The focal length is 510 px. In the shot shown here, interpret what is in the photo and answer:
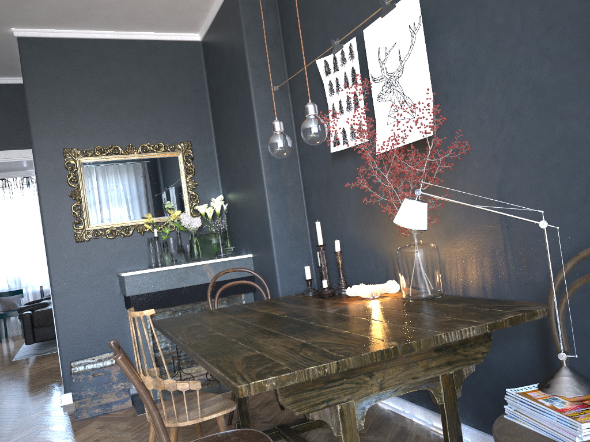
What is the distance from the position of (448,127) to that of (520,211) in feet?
1.73

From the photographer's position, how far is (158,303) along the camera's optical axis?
12.5 feet

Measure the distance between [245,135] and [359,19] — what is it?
1375 mm

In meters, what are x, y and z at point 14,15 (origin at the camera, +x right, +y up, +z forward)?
(-2.11, 1.61, 3.84)

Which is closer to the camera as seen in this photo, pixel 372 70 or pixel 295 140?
pixel 372 70

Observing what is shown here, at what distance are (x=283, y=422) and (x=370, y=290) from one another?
3.64 ft

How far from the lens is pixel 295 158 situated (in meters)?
3.75

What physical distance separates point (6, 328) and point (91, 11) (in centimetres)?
677

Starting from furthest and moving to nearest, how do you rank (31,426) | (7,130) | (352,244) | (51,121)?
(7,130) → (51,121) → (31,426) → (352,244)

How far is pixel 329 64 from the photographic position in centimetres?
298

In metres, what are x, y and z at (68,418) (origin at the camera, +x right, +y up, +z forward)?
(-1.61, -1.35, 3.63)

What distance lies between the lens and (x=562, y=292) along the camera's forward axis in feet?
6.03

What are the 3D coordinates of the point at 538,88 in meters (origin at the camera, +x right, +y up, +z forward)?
(0.87, 0.50, 1.82)

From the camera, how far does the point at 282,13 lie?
372 cm

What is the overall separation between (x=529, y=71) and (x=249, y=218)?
8.37 ft

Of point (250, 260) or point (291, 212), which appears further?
point (250, 260)

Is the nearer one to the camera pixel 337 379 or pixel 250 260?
pixel 337 379

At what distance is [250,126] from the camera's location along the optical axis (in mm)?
3751

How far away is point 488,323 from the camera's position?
1574 mm

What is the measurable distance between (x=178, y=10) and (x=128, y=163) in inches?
51.7

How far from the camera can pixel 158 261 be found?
4.18 metres

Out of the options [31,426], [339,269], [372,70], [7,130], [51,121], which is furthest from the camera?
[7,130]

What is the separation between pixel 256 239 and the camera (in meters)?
3.95
